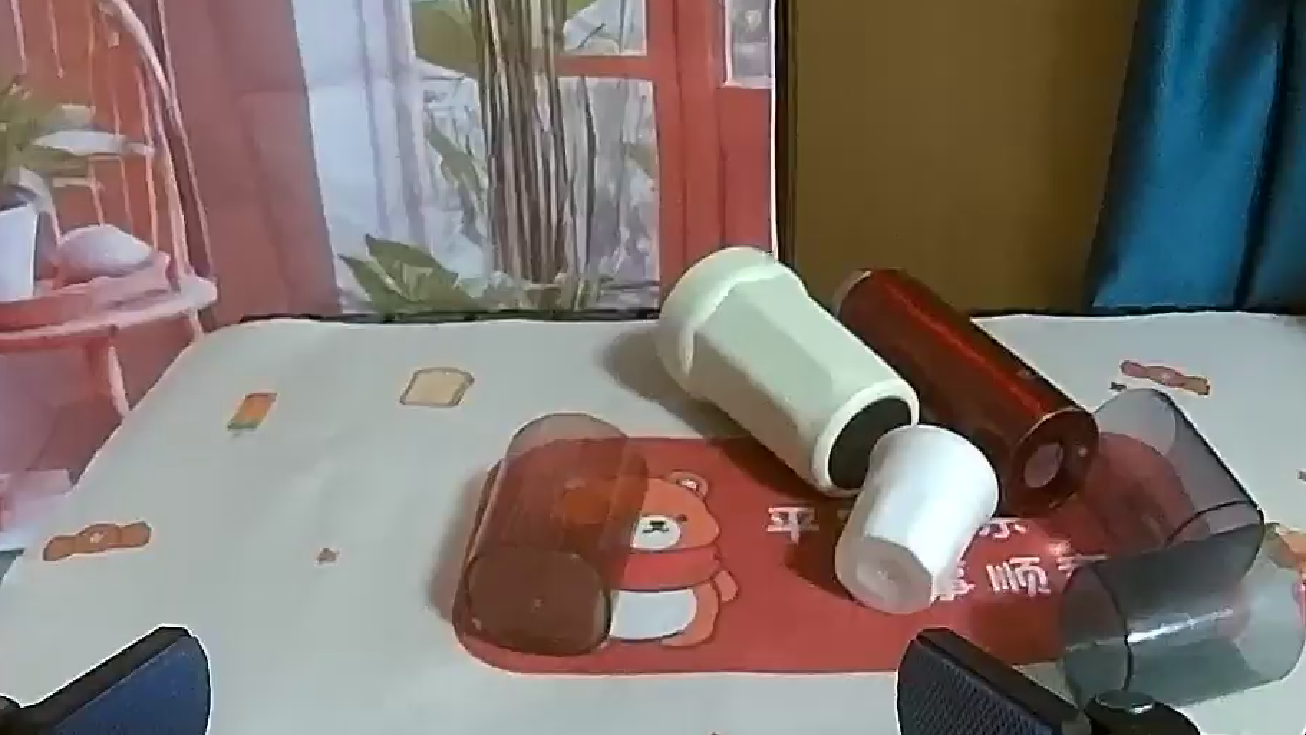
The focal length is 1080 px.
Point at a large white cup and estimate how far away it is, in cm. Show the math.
Location: (747, 335)
Opposite edges: (736, 420), (829, 313)
Apparent size = sqrt((829 - 736)**2 + (420 - 313)**2) = 142 px
Real size ~ 7.3 cm
Depth = focal length * real size / apparent size = 1080 * 7.3 / 142 = 55.5 cm
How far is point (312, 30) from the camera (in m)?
0.804
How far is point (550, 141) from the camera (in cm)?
86.4
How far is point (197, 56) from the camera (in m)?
0.804
